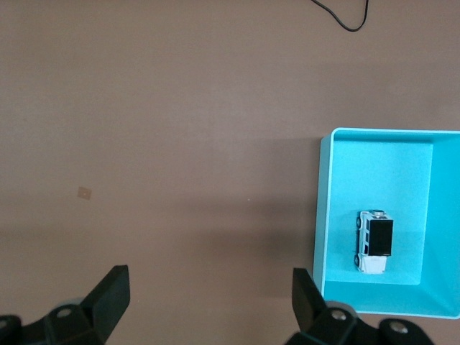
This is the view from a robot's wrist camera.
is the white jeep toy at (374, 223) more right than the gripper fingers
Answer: yes
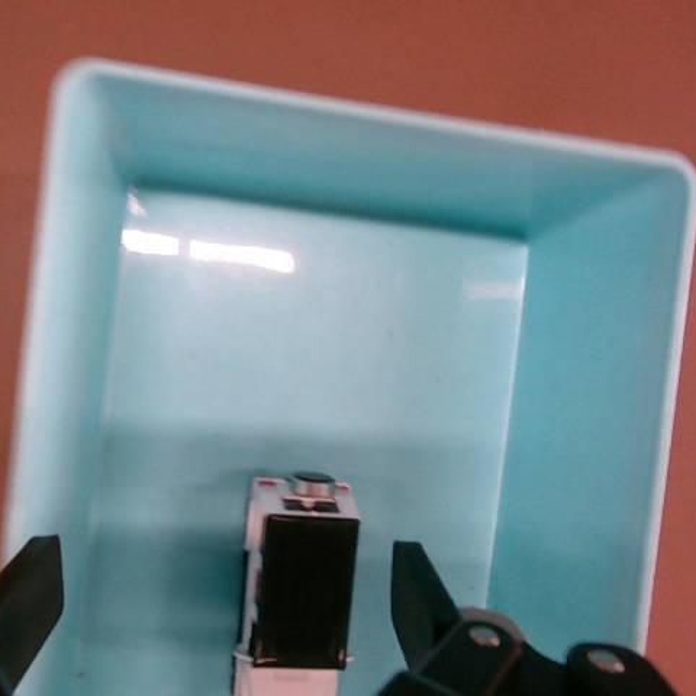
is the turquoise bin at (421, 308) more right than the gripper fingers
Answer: yes
